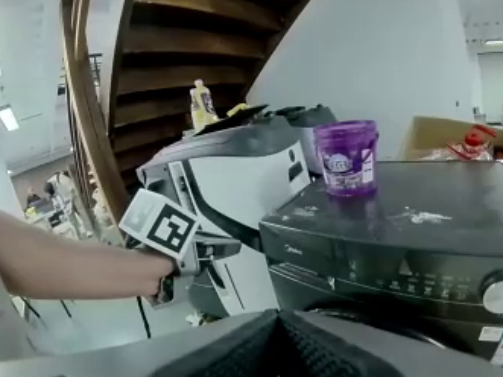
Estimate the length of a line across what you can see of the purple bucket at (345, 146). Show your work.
Actual size ≈ 13.4 cm
Edge pixels: (321, 162), (374, 155)
Apparent size = √((374 - 321)² + (162 - 155)²) = 53 px
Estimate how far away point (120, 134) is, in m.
1.496
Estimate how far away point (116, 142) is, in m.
1.477
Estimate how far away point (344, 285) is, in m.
0.438
